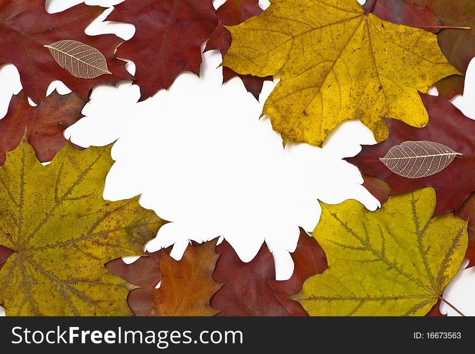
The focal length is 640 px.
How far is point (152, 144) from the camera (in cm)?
43.6
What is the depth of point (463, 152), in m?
0.422
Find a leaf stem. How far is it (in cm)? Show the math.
Position in the image: (444, 27)
Edge pixels: (413, 26), (471, 28)
Apparent size = √((471 − 413)² + (28 − 26)²) = 58 px
Physical size ≈ 3.9 cm
Depth = focal length × physical size ÷ apparent size = 640 × 3.9 ÷ 58 = 43.0 cm
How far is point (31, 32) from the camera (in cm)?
43.7
